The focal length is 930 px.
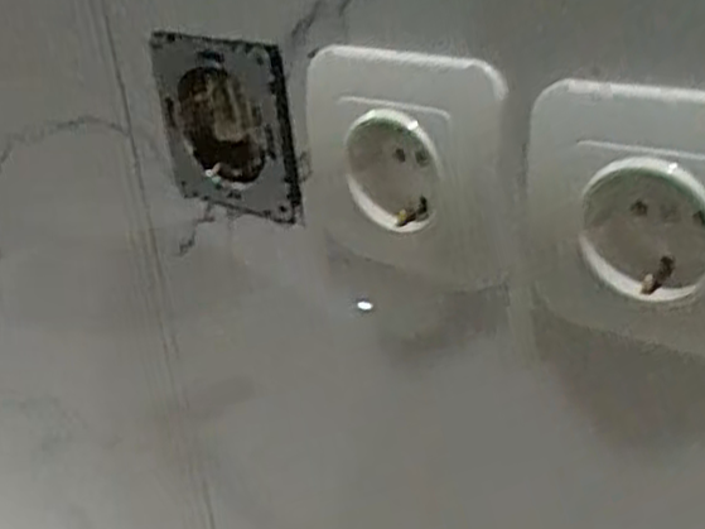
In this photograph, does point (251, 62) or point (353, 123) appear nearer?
point (353, 123)

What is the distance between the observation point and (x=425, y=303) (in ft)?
1.18

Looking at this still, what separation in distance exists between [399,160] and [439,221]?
2.7 cm

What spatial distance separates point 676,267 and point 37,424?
1.623 ft

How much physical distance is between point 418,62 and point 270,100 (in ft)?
0.28

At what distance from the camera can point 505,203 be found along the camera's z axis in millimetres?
303

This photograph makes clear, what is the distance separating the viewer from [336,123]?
12.94 inches

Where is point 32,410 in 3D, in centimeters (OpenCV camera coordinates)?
(-22.2, 10.1, 63.8)

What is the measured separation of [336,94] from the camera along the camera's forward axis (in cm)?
32.2

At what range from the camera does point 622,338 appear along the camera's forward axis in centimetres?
29.0

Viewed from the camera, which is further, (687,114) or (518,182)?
(518,182)

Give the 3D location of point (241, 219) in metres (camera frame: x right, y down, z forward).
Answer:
(-0.048, -0.019, 0.397)

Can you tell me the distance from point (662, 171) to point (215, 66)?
197 mm

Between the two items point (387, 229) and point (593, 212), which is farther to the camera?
point (387, 229)

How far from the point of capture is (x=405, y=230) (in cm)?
33.0

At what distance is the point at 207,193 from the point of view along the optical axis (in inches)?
16.12

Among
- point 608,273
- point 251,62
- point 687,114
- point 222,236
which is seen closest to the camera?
point 687,114

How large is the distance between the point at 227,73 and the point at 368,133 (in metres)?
0.08

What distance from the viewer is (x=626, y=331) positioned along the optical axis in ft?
0.94

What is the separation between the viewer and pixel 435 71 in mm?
291

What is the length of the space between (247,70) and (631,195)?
6.19 inches

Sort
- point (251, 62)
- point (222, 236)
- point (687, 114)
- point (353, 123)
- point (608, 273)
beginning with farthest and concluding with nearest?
point (222, 236), point (251, 62), point (353, 123), point (608, 273), point (687, 114)

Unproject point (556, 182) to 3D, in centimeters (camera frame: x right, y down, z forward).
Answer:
(6.1, -2.5, 28.1)
